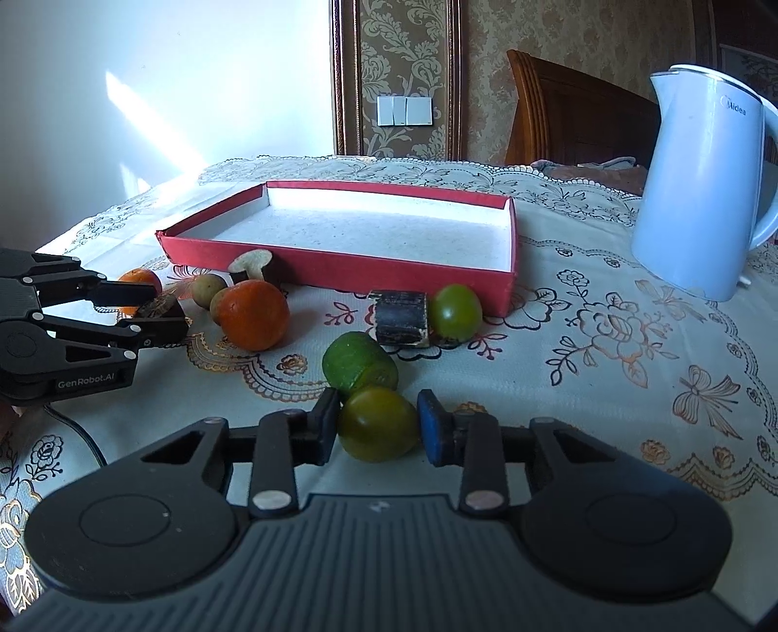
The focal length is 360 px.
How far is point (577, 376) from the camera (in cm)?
18.8
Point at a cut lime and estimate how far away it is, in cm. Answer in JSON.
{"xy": [360, 365], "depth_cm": 14.8}
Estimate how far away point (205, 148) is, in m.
0.88
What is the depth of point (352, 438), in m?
0.12
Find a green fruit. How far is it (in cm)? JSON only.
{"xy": [378, 430], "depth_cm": 12.2}
